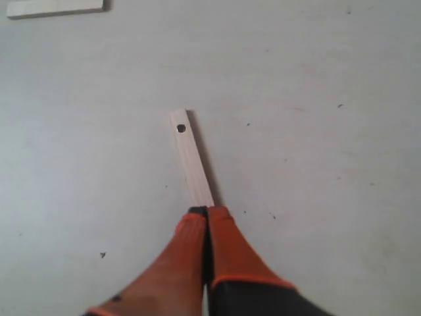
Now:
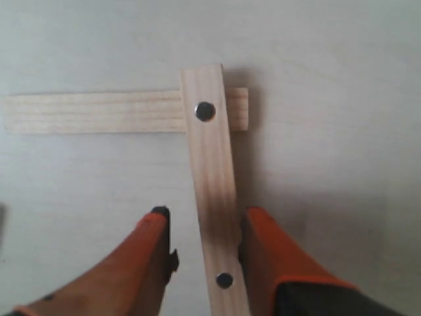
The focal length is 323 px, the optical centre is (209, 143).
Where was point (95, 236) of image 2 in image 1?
[41, 61]
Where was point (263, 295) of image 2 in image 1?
on the gripper
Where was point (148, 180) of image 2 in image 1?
[68, 35]
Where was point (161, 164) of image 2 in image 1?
[74, 29]
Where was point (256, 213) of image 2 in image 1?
on the gripper
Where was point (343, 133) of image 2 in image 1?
[145, 9]
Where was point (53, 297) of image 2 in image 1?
on the gripper
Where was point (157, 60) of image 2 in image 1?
out of view
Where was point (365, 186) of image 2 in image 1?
[154, 27]
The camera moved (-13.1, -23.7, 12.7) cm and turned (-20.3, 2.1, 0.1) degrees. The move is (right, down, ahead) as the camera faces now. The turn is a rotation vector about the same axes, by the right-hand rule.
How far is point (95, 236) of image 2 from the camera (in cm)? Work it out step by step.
Same point in image 1: (41, 61)
Lens distortion: small
With the camera's turn undone = (41, 61) rotated by (20.3, -2.1, -0.1) degrees = (-7, -83)
Disparity in y = -83 - 236 = -319 px
Pixels from centre = -83 - 143 = -226 px
Depth = (focal length * move down - pixels from centre * move ahead) / disparity = (323 * (-23.7) - (-226) * 12.7) / (-319) = (-7655.1 - (-2870.2)) / (-319) = -4784.9 / (-319) = 15.0 cm
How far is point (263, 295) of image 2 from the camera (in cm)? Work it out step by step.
Same point in image 1: it moves with the camera, so can't triangulate
Estimated depth: about 8.8 cm
